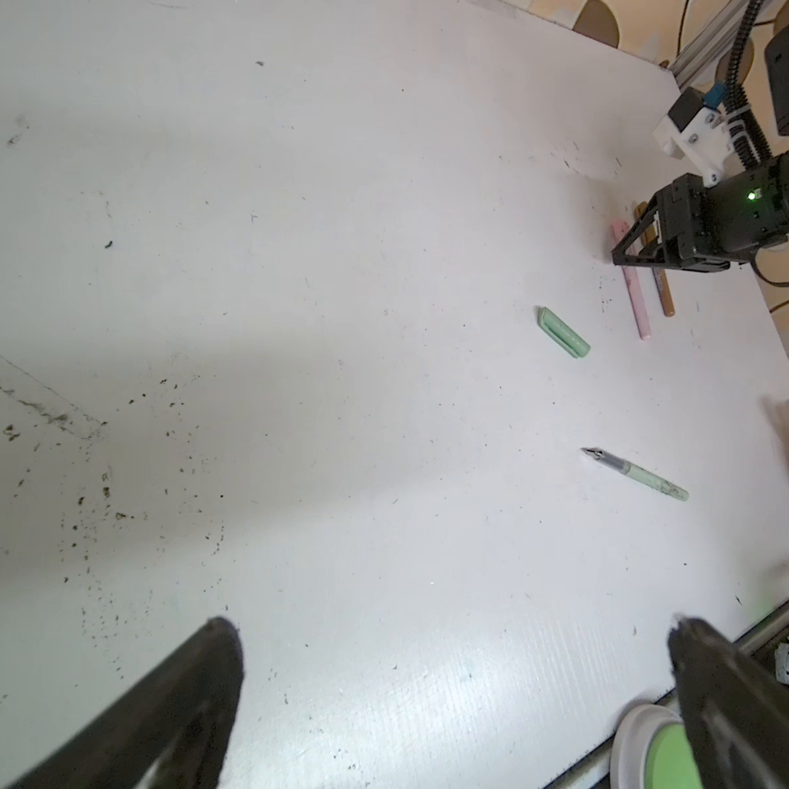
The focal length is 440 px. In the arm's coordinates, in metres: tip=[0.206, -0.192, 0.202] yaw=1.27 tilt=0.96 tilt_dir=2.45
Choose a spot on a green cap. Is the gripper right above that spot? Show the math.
Green cap: pixel (563, 333)
Spot straight below the gripper: (291, 614)
Offset right in the picture ≈ 0.207 m
Offset up in the picture ≈ 0.215 m
Picture right, in the arm's axes = (cos(yaw), sin(yaw)) = (cos(1.27), sin(1.27)) = (0.296, 0.955)
Picture up, in the arm's axes = (-sin(yaw), cos(yaw)) = (-0.955, 0.296)
Move = offset right × picture right + offset up × picture up = 0.207 × (0.296, 0.955) + 0.215 × (-0.955, 0.296) = (-0.144, 0.261) m
New position = tip + move = (0.206, -0.192) + (-0.144, 0.261) = (0.062, 0.069) m
Distance to move = √((-0.144)² + 0.261²) = 0.298 m
Lined up (within 0.02 m)? 0.298 ≥ 0.02, so no
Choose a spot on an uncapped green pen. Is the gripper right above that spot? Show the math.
Uncapped green pen: pixel (636, 471)
Spot straight below the gripper: (291, 614)
Offset right in the picture ≈ 0.284 m
Offset up in the picture ≈ 0.104 m
Picture right, in the arm's axes = (cos(yaw), sin(yaw)) = (cos(1.27), sin(1.27)) = (0.296, 0.955)
Picture up, in the arm's axes = (-sin(yaw), cos(yaw)) = (-0.955, 0.296)
Move = offset right × picture right + offset up × picture up = 0.284 × (0.296, 0.955) + 0.104 × (-0.955, 0.296) = (-0.015, 0.302) m
New position = tip + move = (0.206, -0.192) + (-0.015, 0.302) = (0.191, 0.110) m
Distance to move = √((-0.015)² + 0.302²) = 0.302 m
Lined up (within 0.02 m)? 0.302 ≥ 0.02, so no
